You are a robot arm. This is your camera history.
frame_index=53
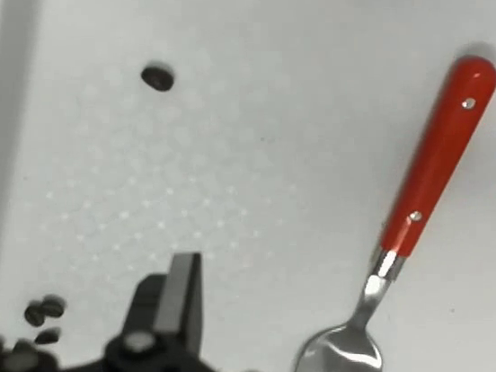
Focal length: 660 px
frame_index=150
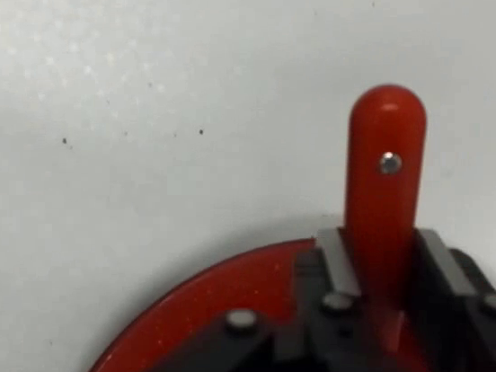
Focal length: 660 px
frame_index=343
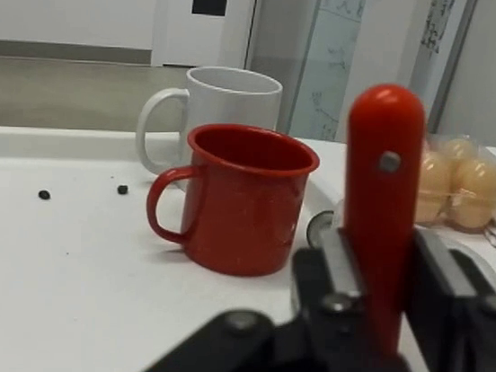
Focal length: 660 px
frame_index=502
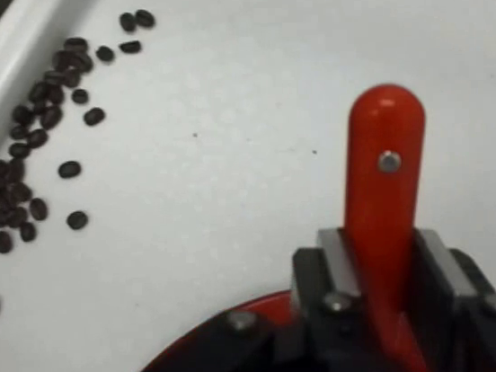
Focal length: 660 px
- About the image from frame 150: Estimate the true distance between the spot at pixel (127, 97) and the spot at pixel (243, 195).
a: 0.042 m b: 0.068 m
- b: 0.068 m
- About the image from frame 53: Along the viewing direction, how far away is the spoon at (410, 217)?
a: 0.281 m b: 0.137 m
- a: 0.281 m
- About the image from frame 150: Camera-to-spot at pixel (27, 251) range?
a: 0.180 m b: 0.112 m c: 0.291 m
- c: 0.291 m
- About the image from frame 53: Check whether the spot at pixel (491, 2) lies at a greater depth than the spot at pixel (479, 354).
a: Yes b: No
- b: No
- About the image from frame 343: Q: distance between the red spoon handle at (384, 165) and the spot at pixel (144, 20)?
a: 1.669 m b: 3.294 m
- b: 3.294 m
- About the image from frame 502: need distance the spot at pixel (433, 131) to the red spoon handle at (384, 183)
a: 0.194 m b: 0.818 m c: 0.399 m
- a: 0.194 m
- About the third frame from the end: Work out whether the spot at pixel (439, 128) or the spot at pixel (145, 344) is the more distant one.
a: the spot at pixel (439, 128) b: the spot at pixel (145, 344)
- a: the spot at pixel (439, 128)
